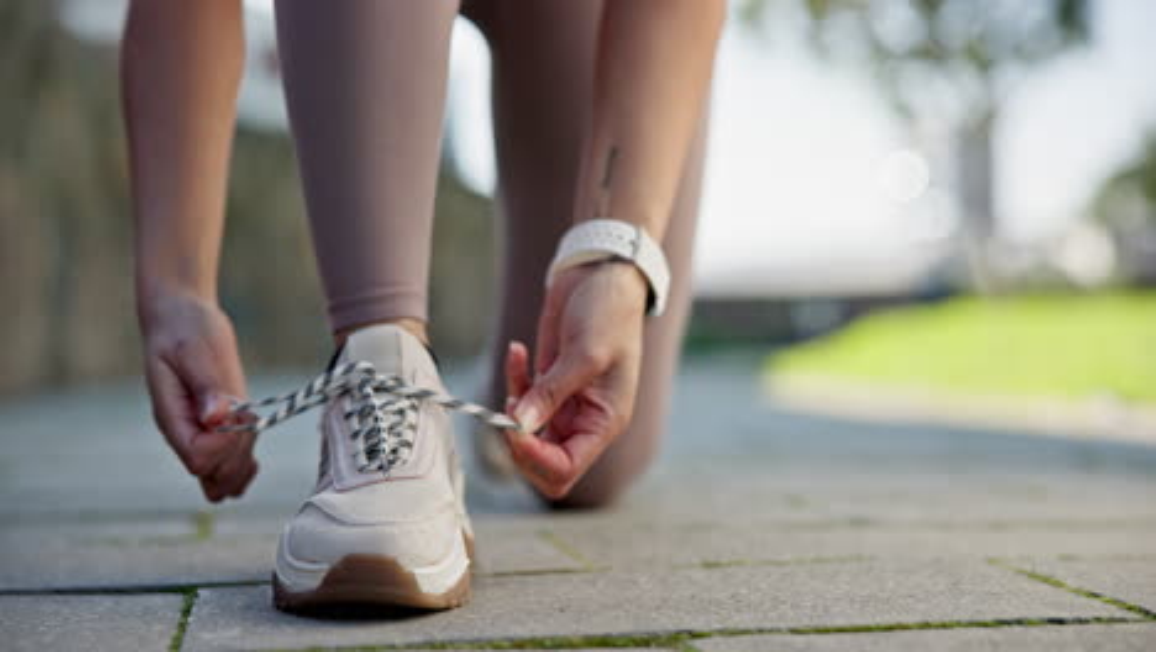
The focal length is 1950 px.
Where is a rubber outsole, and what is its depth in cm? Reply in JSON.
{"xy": [371, 586], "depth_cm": 101.4}
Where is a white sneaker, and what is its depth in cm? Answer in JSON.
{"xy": [381, 495], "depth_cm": 105.1}
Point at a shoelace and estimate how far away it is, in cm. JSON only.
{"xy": [366, 411], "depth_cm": 108.5}
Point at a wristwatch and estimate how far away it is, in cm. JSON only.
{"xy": [616, 248], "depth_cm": 117.2}
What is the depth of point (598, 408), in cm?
113.5
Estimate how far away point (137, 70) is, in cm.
128.2
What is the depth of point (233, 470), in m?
1.203
